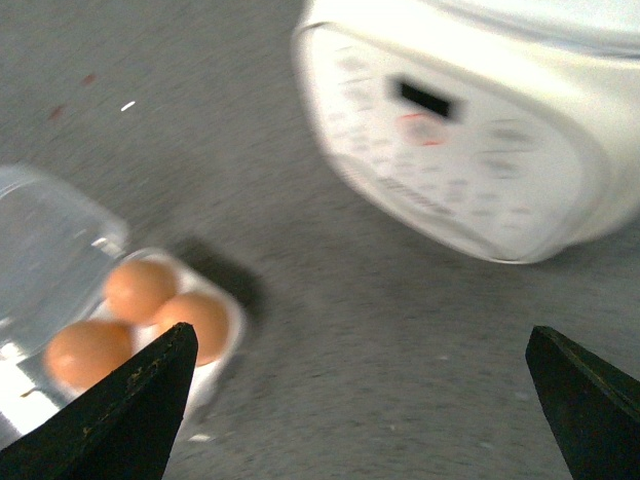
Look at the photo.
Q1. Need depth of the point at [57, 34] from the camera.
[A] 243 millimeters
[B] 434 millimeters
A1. B

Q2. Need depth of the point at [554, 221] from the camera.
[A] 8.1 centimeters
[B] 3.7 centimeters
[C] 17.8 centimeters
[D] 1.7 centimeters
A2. C

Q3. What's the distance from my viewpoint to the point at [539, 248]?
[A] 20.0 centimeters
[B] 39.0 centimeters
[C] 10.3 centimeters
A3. A

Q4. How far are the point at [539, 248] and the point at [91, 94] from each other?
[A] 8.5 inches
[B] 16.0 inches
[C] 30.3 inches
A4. B

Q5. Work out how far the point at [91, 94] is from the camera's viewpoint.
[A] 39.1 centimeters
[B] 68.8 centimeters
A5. A

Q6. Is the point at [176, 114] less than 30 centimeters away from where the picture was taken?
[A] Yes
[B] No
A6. B

